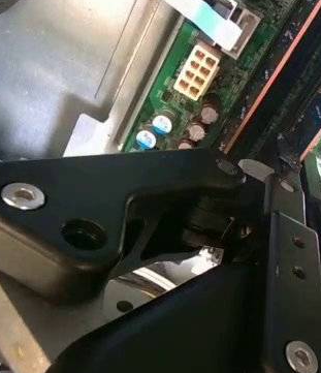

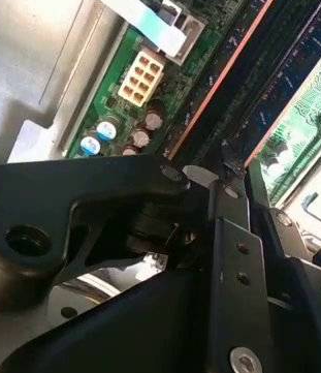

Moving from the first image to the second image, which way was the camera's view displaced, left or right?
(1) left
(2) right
2
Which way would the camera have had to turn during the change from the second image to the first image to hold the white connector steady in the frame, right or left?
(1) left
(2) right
2
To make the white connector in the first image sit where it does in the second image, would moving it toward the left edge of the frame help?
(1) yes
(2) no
1
